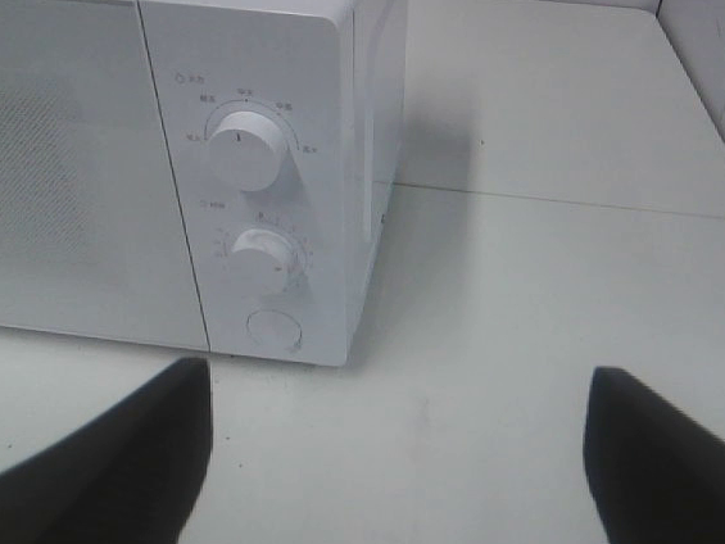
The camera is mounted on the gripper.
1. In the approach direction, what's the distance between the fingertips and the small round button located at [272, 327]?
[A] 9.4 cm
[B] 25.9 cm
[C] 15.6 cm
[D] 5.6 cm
[B]
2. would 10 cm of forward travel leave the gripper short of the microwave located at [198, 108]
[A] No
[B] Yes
[B]
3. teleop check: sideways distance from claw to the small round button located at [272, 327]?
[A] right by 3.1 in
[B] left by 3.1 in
[B]
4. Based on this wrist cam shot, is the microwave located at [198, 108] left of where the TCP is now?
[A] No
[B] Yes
[B]
